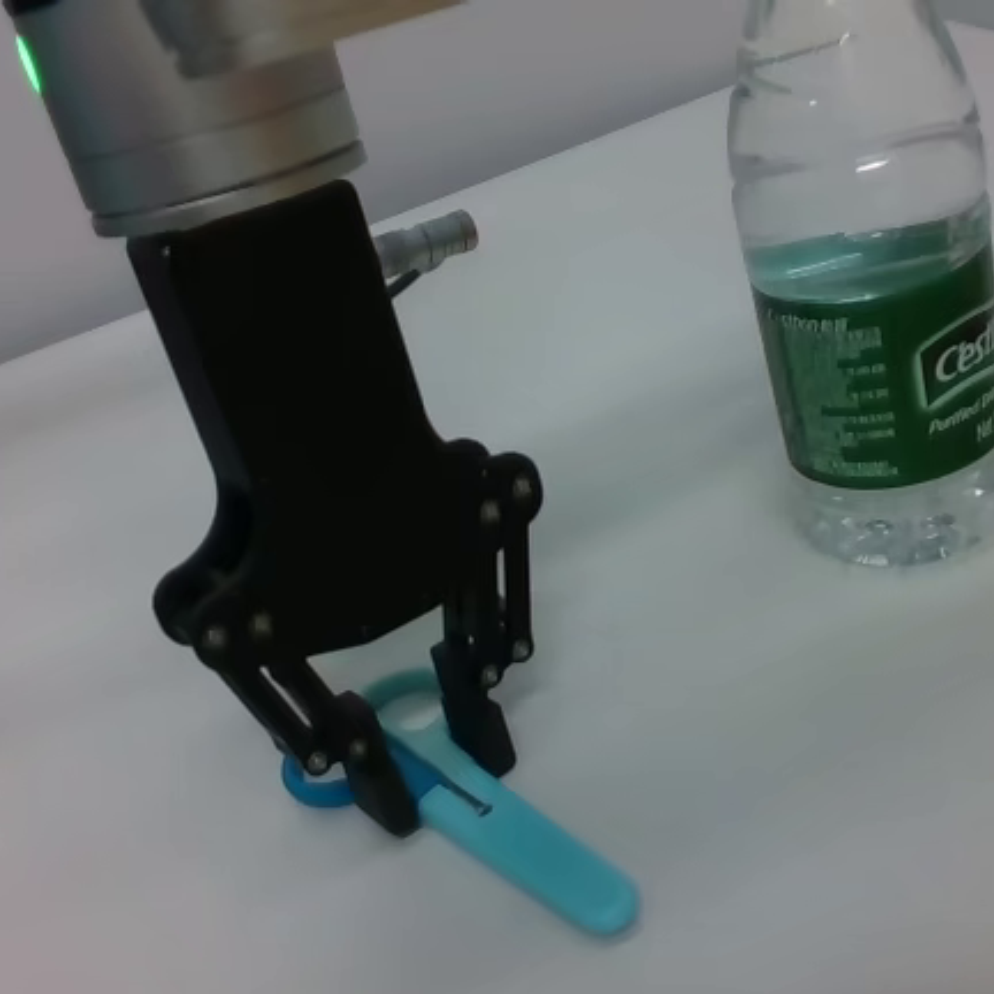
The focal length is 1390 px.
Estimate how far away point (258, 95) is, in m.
0.253
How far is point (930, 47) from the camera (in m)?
0.312
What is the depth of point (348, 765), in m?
0.322
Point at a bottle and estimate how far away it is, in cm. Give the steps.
Position in the image: (854, 116)
Endpoints: (754, 290), (992, 267)
Apparent size = √((992 - 754)² + (290 - 267)²) = 239 px
Real size ≈ 5.6 cm
Distance from the camera = focal length × real size / apparent size = 1390 × 5.6 / 239 = 32.6 cm
